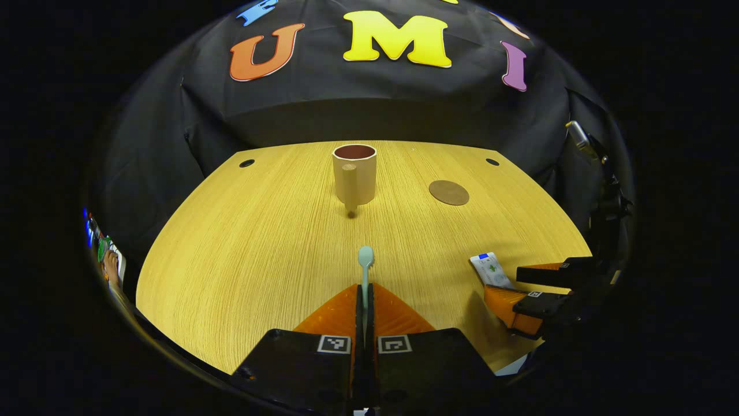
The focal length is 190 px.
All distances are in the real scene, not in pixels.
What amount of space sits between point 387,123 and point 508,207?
0.447 metres

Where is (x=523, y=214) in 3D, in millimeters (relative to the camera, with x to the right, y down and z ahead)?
(351, 4, 305)

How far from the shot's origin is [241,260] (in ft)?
0.726

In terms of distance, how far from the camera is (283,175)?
40.7 cm

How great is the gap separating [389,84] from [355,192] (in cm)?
43.3

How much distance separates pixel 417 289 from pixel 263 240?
238mm

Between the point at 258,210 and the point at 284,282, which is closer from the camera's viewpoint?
the point at 284,282

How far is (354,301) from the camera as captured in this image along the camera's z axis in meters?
0.115

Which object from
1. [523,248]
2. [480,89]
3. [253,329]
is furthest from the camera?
[480,89]

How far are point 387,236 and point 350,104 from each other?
1.511ft

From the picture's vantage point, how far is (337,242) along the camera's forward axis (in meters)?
0.262

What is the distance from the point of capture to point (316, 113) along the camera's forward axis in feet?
1.577

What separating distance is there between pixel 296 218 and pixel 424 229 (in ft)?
0.694

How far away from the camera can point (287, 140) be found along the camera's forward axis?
550mm

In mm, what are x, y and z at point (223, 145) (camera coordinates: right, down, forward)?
(-557, -295, 506)

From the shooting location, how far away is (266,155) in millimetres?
508

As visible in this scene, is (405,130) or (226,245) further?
(405,130)

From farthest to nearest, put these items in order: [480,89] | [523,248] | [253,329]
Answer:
[480,89] > [523,248] > [253,329]

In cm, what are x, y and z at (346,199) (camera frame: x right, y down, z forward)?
(-3.2, -2.3, 28.1)

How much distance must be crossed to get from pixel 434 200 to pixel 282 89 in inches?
22.35

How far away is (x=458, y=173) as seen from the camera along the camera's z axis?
419 mm

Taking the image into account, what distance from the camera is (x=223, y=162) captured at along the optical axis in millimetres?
554

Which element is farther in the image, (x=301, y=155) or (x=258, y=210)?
(x=301, y=155)
